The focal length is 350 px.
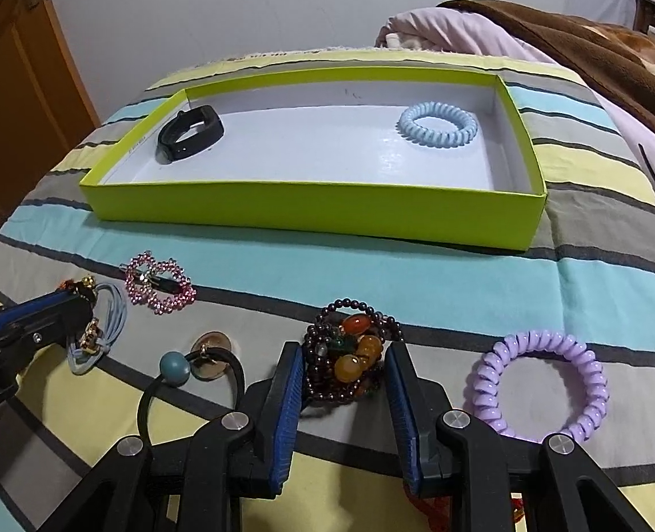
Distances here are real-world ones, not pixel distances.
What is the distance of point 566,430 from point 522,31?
602mm

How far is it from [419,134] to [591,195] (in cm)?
11.5

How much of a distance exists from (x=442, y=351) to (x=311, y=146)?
0.162 meters

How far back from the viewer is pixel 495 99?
0.710 feet

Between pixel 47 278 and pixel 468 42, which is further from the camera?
pixel 468 42

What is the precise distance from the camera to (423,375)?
0.121 metres

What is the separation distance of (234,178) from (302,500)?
186 mm

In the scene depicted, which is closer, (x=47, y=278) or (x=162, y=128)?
(x=47, y=278)

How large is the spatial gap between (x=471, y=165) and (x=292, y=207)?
0.111m

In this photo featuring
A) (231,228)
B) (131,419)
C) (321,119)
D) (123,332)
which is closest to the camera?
(131,419)

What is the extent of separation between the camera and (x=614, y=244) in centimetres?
13.5

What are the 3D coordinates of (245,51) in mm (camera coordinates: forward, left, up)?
(1085, 306, 780)

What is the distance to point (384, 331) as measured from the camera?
12.5cm

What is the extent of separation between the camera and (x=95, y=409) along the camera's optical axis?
12.7 centimetres

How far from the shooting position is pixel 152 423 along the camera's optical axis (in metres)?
0.121

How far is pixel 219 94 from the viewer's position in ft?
0.919

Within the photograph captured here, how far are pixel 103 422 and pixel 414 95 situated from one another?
286 millimetres

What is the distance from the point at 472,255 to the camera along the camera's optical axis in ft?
0.495

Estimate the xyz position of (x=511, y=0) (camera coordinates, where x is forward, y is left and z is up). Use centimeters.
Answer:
(103.9, -78.3, 115.4)

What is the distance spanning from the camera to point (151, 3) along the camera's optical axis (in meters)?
0.847

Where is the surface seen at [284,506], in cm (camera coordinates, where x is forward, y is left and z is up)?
(9.7, 1.5, -8.1)

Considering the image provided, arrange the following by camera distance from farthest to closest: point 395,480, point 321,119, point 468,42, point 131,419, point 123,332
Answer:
1. point 468,42
2. point 321,119
3. point 123,332
4. point 131,419
5. point 395,480

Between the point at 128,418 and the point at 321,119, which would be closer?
the point at 128,418
